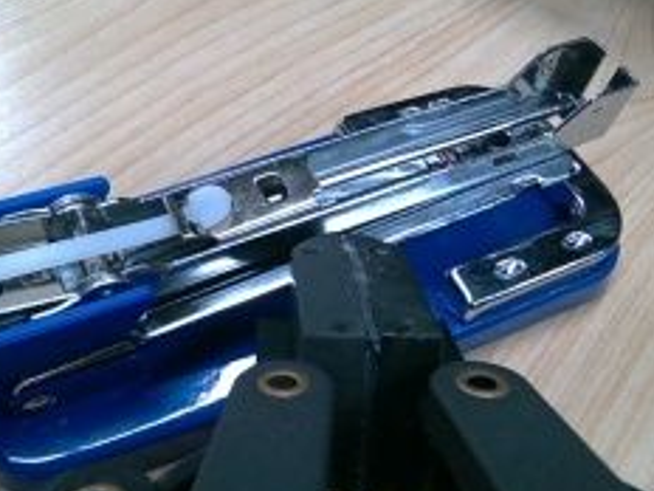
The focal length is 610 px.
**Question:** Is the spot at pixel 531,179 nearer to the camera than the spot at pixel 446,359, or the other way round?
A. the spot at pixel 446,359
B. the spot at pixel 531,179
**Answer:** A

**Question:** Checking: how far is the opened blue stapler at 150,292 from my camera right now?
A. 8.8 centimeters
B. 16.3 centimeters
**Answer:** A

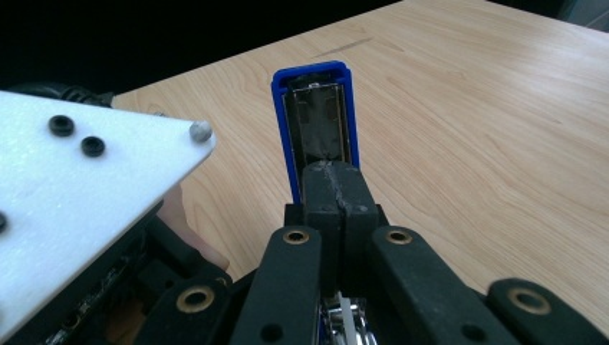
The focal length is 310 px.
**Question:** Is the spot at pixel 124,269 nearer to the camera than the spot at pixel 592,288, or the other way round?
A. the spot at pixel 124,269
B. the spot at pixel 592,288
**Answer:** A

**Question:** Checking: how far is the spot at pixel 163,258 from my camera right now?
A. 108.1 centimeters
B. 24.0 centimeters
C. 50.9 centimeters
D. 11.3 centimeters
**Answer:** D

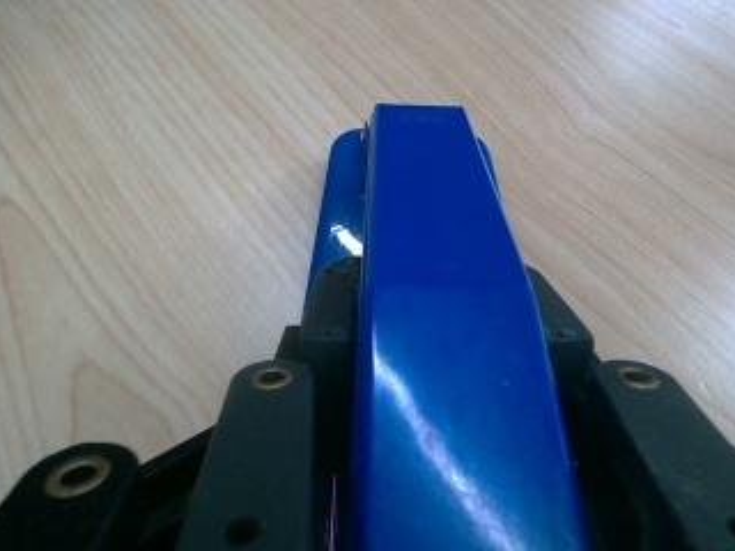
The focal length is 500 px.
**Question:** Is the stapler at 439,299 nearer to the camera than the spot at pixel 637,334, or the other way round?
A. the stapler at 439,299
B. the spot at pixel 637,334
**Answer:** A

**Question:** Checking: how far is the spot at pixel 148,329 from my camera right now?
A. 12.5 centimeters
B. 6.9 centimeters
**Answer:** A

